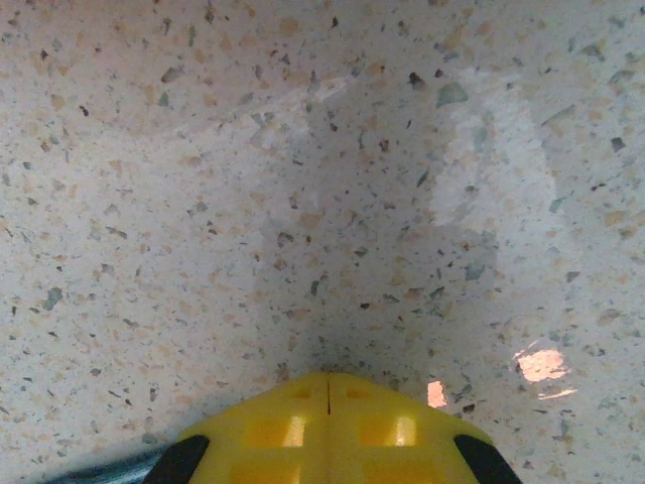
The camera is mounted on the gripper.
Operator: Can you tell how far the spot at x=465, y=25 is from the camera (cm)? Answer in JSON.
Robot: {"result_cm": 7.0}
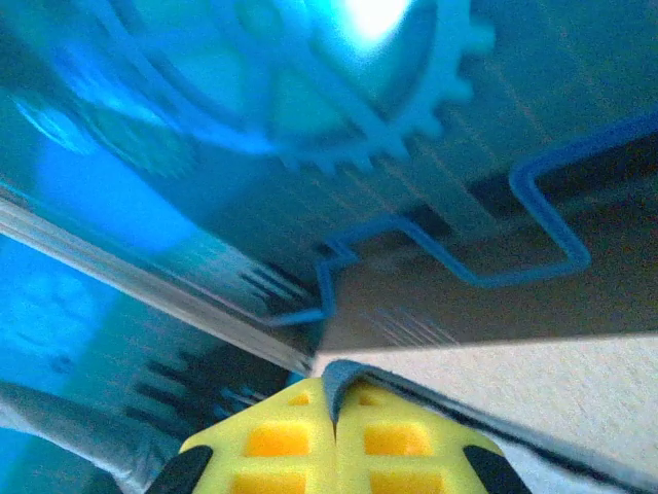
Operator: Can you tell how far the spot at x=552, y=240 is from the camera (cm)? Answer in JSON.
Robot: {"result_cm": 35.3}
